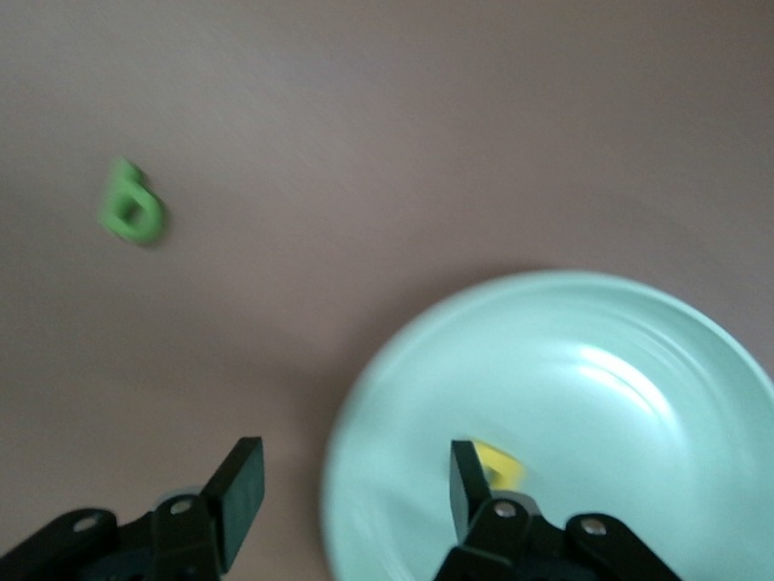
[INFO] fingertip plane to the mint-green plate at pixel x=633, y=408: 1.8 in
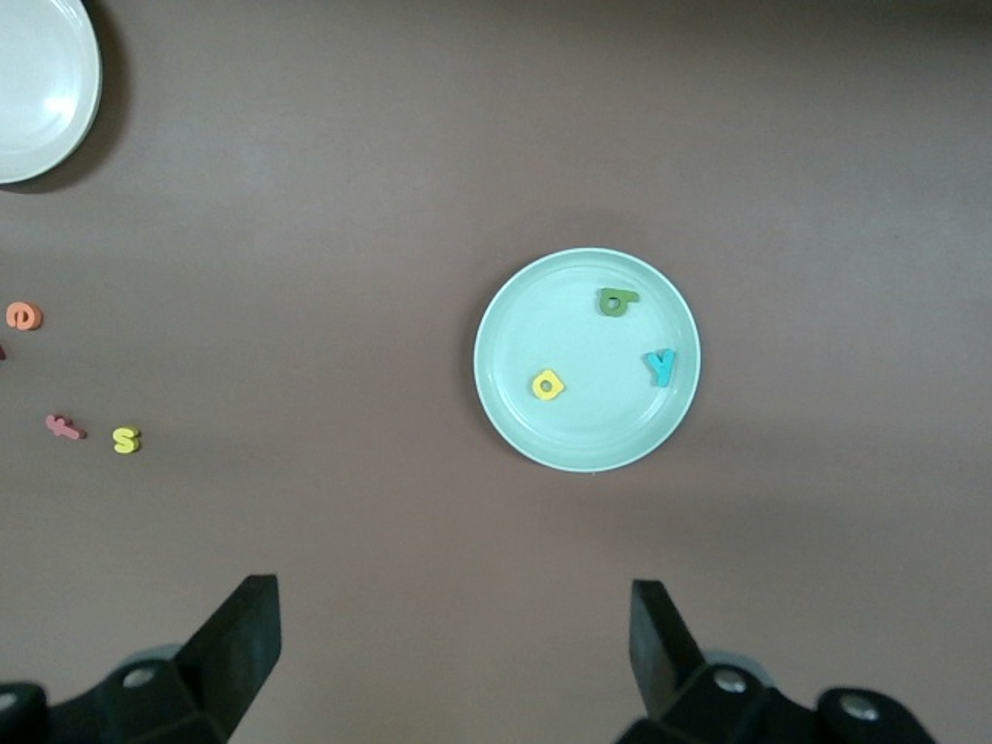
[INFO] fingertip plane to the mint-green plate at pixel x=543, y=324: 15.2 in
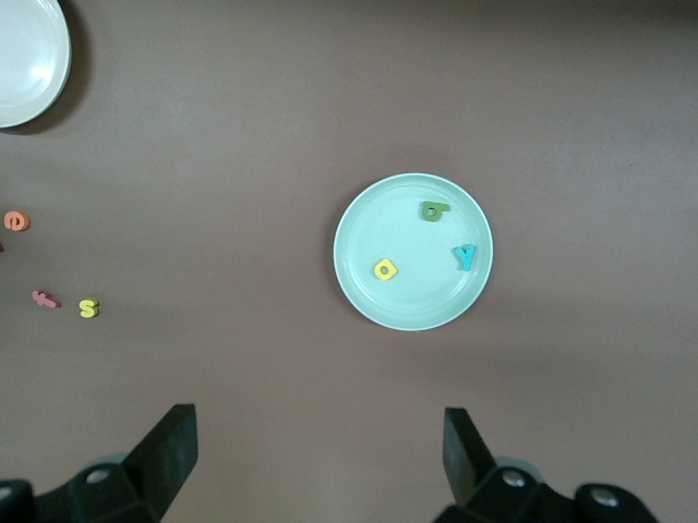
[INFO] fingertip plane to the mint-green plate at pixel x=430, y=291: 15.3 in
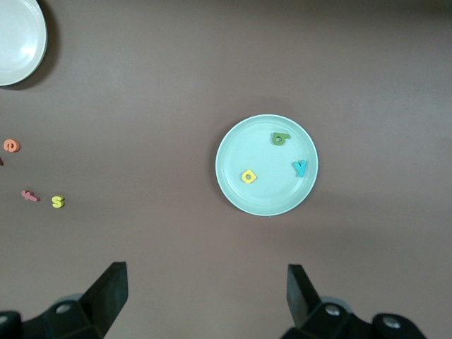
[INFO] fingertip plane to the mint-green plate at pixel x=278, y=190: 15.4 in
